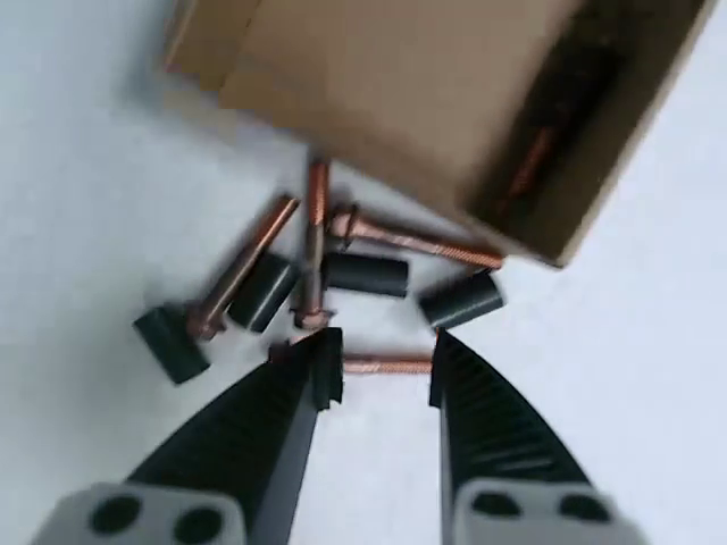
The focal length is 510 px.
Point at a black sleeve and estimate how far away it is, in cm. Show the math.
Position in the image: (459, 301)
Edges: (423, 315), (497, 285)
Apparent size = sqrt((497 - 423)**2 + (315 - 285)**2) = 80 px
Real size ~ 3.3 cm
Distance from the camera = focal length * real size / apparent size = 510 * 3.3 / 80 = 21.0 cm
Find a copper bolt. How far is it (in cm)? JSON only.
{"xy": [532, 160], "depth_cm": 21.1}
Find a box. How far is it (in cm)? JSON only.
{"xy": [375, 78], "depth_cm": 21.4}
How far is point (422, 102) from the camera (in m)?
0.216
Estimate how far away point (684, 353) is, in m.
0.236
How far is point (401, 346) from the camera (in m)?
0.232
